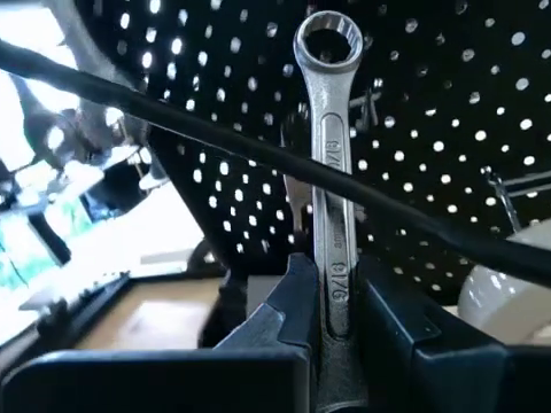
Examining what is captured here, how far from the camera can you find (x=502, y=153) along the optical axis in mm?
228

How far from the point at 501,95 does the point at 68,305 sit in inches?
24.46

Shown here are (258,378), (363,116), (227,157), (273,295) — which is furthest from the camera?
(227,157)

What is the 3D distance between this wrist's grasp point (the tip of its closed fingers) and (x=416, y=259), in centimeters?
20.5

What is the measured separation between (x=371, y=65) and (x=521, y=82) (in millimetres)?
87

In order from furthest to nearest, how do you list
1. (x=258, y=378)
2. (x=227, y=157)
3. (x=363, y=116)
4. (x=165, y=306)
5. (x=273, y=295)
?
(x=165, y=306)
(x=227, y=157)
(x=363, y=116)
(x=273, y=295)
(x=258, y=378)

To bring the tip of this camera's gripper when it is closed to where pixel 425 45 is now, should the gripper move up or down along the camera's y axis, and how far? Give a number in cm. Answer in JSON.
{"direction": "up", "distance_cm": 11.2}

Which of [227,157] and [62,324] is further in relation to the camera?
[62,324]

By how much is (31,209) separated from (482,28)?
2102 mm

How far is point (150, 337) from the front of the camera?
0.47m

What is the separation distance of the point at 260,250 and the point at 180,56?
158mm

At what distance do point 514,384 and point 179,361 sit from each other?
0.03 metres

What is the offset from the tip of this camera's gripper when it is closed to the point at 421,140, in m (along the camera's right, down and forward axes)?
(0.077, -0.062, 0.129)

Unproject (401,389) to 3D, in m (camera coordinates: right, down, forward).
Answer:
(0.022, 0.032, 0.062)

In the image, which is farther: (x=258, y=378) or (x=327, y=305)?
(x=327, y=305)

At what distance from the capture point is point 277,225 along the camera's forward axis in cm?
30.1

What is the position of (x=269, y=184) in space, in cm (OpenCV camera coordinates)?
(-0.4, -1.7, 28.6)

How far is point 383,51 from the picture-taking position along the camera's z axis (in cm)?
21.7

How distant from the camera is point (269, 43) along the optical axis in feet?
0.74

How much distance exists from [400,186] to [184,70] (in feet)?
0.55

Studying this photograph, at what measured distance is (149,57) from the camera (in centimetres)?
25.3

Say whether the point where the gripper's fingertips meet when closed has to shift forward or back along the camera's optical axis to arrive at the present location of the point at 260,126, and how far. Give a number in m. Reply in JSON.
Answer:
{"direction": "forward", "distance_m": 0.151}

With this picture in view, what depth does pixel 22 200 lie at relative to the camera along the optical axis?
189.3 cm

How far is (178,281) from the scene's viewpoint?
568 millimetres

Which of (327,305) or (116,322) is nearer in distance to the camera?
(327,305)

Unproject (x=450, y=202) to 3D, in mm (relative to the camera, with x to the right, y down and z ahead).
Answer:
(124, -3, 255)

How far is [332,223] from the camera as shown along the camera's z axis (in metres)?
0.10
